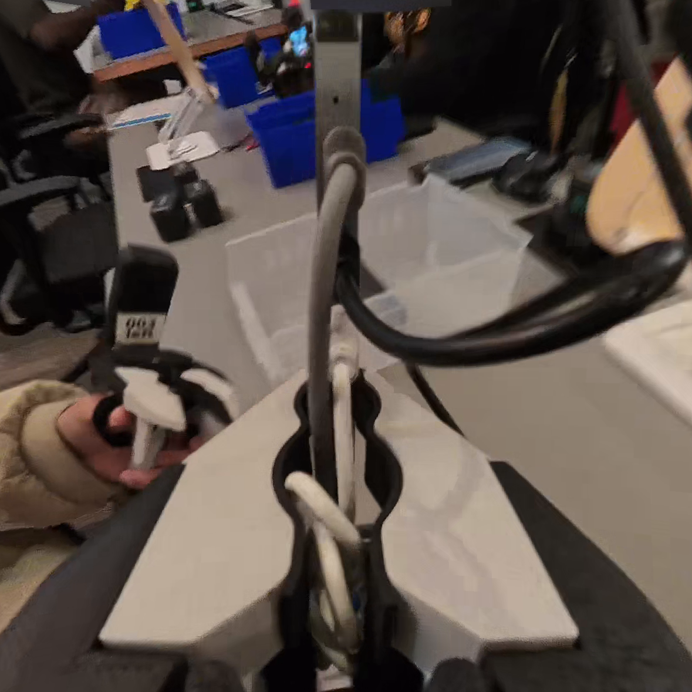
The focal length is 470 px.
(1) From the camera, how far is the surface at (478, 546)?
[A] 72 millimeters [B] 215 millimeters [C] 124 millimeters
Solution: [A] 72 millimeters
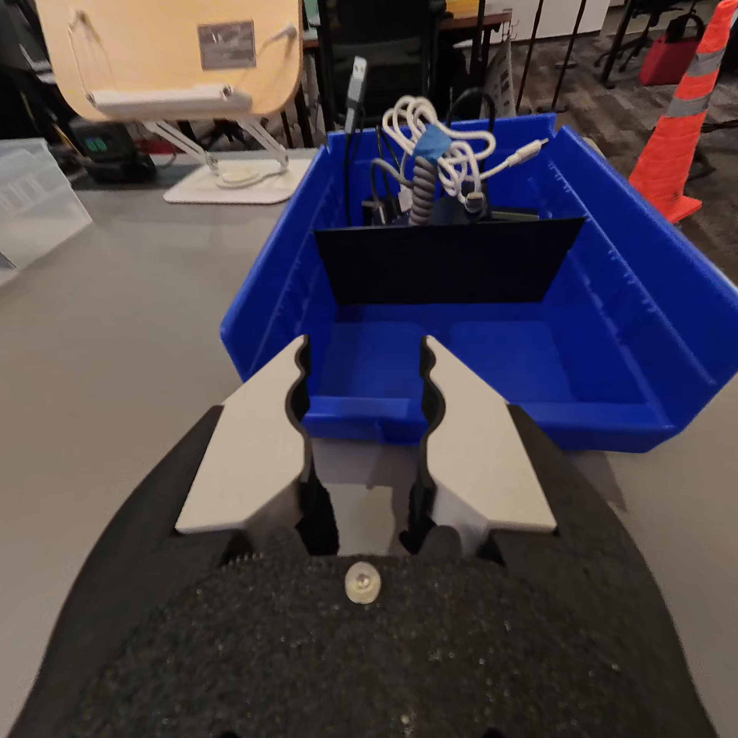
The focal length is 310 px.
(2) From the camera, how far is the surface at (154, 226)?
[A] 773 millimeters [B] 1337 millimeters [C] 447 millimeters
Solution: [C] 447 millimeters
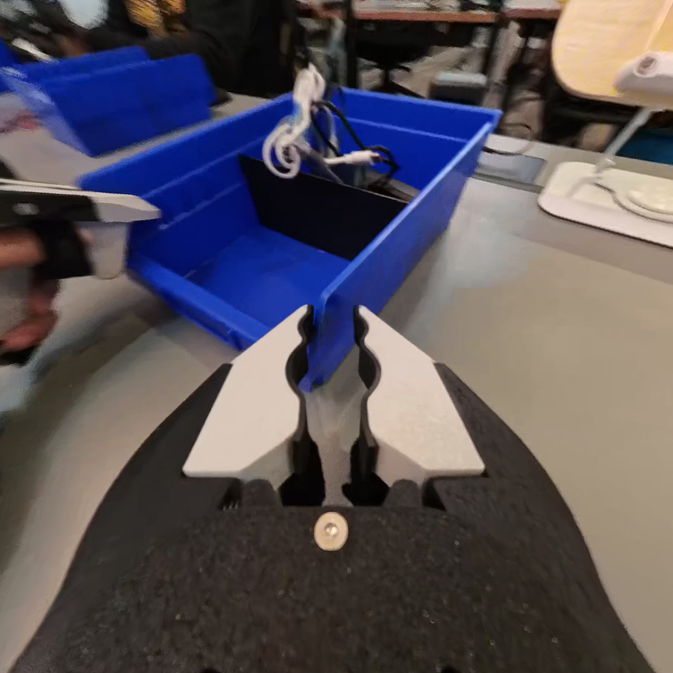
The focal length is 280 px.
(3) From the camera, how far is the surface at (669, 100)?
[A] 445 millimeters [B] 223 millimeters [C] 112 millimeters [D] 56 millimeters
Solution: [B] 223 millimeters
